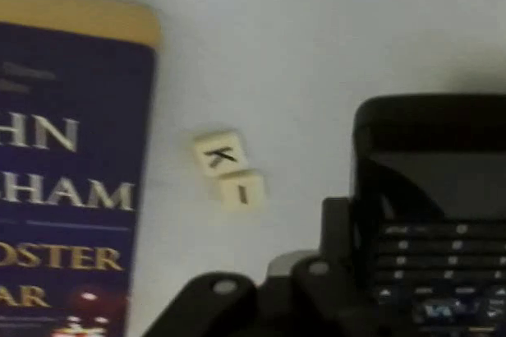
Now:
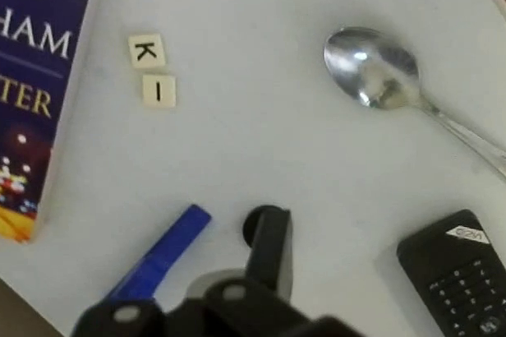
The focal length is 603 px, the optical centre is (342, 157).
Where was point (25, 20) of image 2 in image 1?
[61, 182]
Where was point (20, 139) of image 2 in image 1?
[88, 296]
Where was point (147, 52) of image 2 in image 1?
[222, 157]
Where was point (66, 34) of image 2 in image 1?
[124, 185]
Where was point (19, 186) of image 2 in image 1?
[96, 336]
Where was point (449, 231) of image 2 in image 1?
out of view
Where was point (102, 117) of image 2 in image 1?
[169, 228]
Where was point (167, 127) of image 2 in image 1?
[254, 222]
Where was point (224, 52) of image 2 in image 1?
[320, 135]
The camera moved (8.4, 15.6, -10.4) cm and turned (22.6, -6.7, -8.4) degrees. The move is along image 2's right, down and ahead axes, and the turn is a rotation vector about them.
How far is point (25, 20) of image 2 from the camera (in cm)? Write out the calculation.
Same point in image 1: (61, 182)
Lens distortion: small
With the camera's turn undone = (61, 182) rotated by (-22.6, 6.7, 8.4) degrees = (105, 389)
Shift in y = 389 - 20 = 369 px
Pixels from centre = 389 - 157 = 232 px
Depth = (focal length · move down - pixels from centre · move ahead) / shift = (603 · 15.6 - 232 · (-10.4)) / 369 = (9406.8 - (-2412.8)) / 369 = 11819.6 / 369 = 32.0 cm
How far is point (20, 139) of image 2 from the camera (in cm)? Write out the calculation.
Same point in image 1: (88, 296)
Lens distortion: small
With the camera's turn undone = (88, 296) rotated by (-22.6, 6.7, 8.4) degrees = (93, 530)
Shift in y = 530 - 139 = 391 px
Pixels from centre = 530 - 157 = 373 px
Depth = (focal length · move down - pixels from centre · move ahead) / shift = (603 · 15.6 - 373 · (-10.4)) / 391 = (9406.8 - (-3879.2)) / 391 = 13286 / 391 = 34.0 cm
